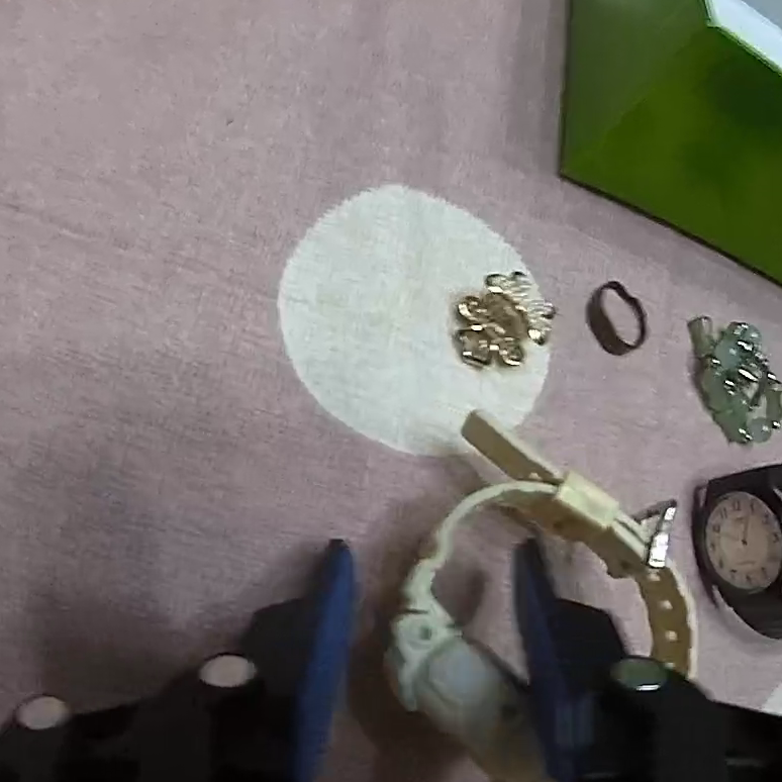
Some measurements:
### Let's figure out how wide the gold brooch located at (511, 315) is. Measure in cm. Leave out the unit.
2.0

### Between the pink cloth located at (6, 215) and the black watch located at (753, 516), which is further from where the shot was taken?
black watch

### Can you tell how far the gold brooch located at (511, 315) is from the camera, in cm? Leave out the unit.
16.0

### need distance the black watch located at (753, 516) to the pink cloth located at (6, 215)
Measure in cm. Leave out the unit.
20.9

